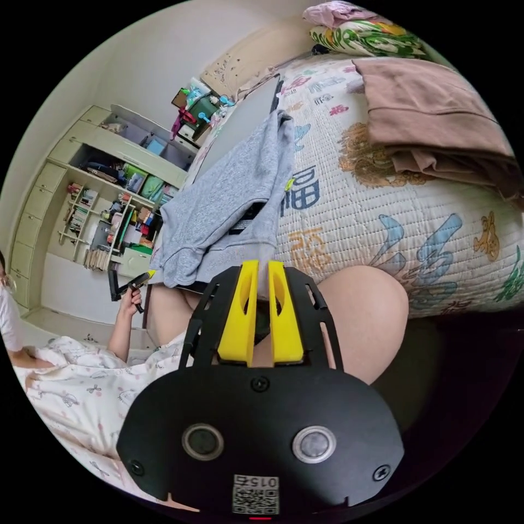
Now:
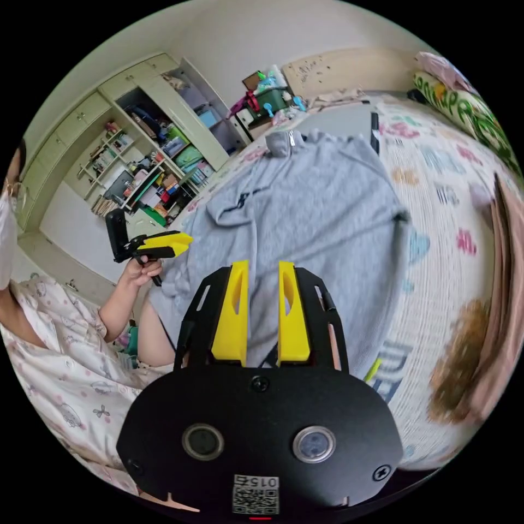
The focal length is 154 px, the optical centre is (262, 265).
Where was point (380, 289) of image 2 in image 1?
[281, 155]
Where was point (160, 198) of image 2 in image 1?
[141, 232]
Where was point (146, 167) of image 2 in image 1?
[118, 210]
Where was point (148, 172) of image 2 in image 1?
[122, 213]
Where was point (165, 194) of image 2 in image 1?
[144, 227]
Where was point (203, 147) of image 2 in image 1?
[161, 173]
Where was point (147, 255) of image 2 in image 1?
moved
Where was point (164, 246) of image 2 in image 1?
moved
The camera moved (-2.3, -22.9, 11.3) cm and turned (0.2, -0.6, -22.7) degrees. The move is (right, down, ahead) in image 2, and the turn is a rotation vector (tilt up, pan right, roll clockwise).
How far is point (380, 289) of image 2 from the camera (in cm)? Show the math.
Match in image 1: (281, 155)
Lens distortion: too large to triangulate
Depth by eye ≈ 16.4 cm
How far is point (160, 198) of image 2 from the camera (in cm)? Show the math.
Match in image 1: (141, 232)
Lens distortion: too large to triangulate
Depth by eye ≈ 208.3 cm
